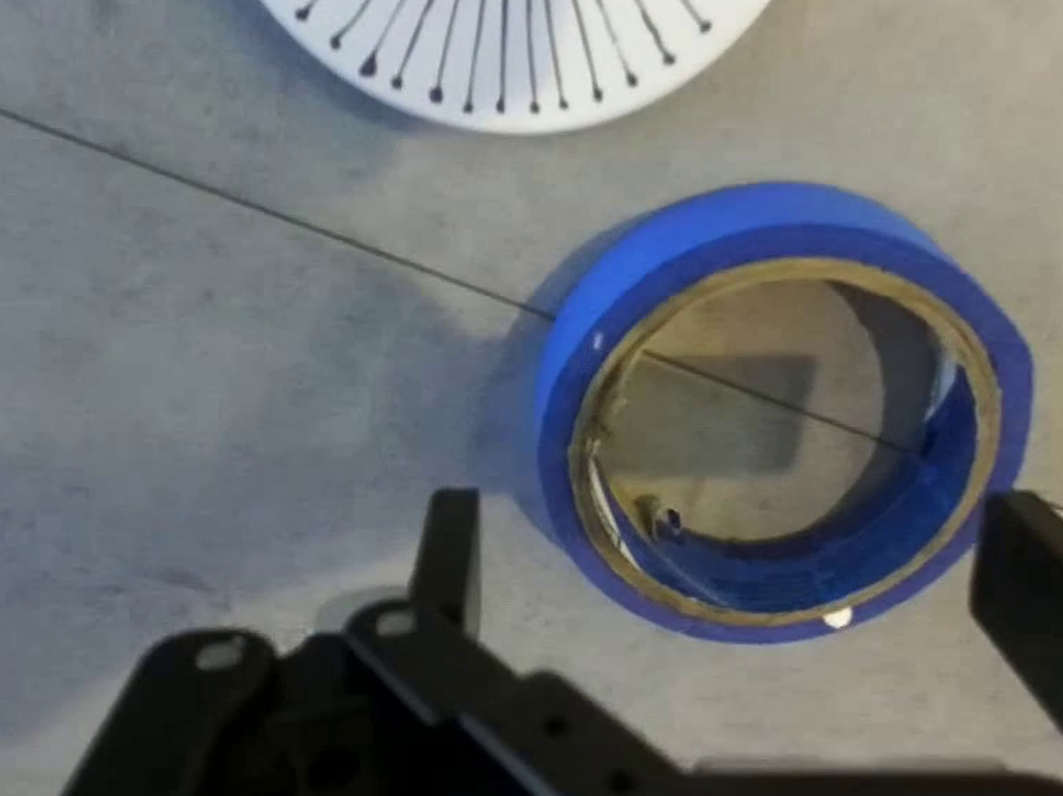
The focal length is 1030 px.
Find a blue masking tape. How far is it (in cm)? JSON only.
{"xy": [780, 590], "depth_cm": 22.9}
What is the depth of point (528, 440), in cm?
22.9
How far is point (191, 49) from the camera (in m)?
0.18
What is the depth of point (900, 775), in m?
0.10
